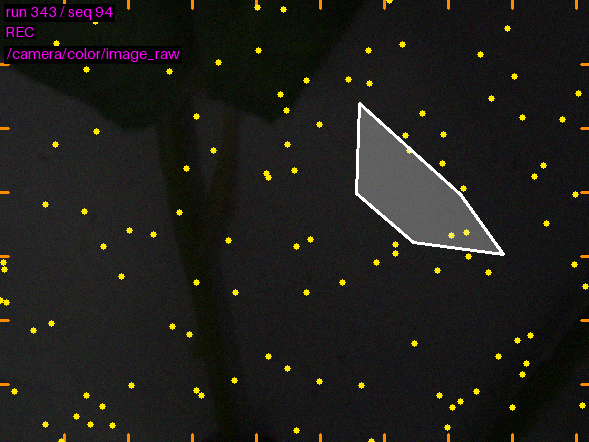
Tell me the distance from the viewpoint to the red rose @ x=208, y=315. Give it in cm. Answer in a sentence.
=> Relative to the camera, the red rose @ x=208, y=315 sits at a depth of 7.0cm.
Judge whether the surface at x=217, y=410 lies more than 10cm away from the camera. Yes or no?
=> No.
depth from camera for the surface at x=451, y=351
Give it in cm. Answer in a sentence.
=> The camera depth at the surface at x=451, y=351 is 8.4cm.
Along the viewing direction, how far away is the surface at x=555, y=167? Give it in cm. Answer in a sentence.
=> From where the picture was taken, the surface at x=555, y=167 is about 7.2cm away.
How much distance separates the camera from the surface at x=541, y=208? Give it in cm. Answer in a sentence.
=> In this image, the depth of the surface at x=541, y=208 is roughly 7.5cm.
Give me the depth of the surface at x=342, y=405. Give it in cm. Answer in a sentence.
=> The distance from the camera to the surface at x=342, y=405 is 8.5cm.
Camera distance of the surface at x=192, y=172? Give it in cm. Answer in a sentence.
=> In camera coordinates, the surface at x=192, y=172 has a depth of 6.3cm.
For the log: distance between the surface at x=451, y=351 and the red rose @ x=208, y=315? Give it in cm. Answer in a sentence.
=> The direct distance between the surface at x=451, y=351 and the red rose @ x=208, y=315 works out to 5.2cm.
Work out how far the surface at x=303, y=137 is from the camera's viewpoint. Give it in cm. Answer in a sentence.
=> The surface at x=303, y=137 has a depth from the camera of 6.4cm.
